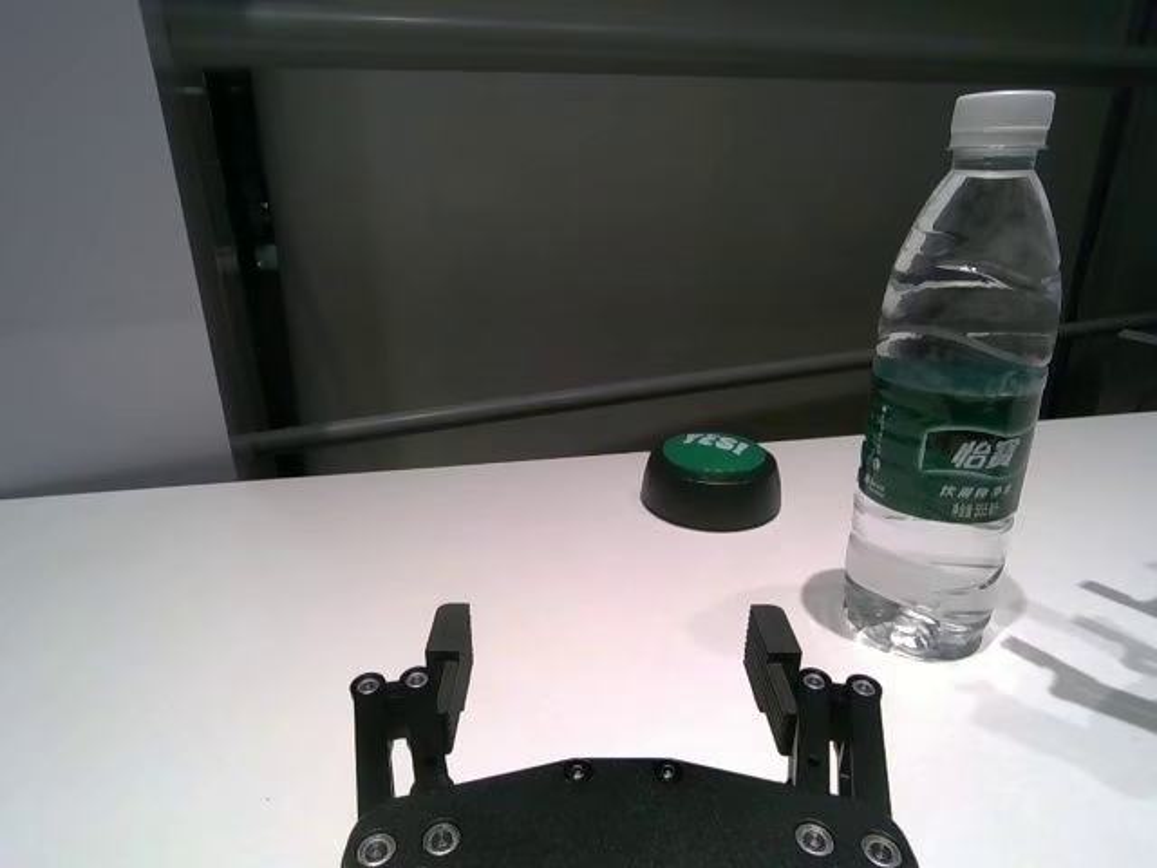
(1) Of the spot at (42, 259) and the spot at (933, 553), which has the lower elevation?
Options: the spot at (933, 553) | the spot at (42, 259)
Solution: the spot at (933, 553)
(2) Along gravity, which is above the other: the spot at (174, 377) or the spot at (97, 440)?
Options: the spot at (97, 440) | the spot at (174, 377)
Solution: the spot at (174, 377)
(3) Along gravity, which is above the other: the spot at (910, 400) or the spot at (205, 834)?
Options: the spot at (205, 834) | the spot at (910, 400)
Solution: the spot at (910, 400)
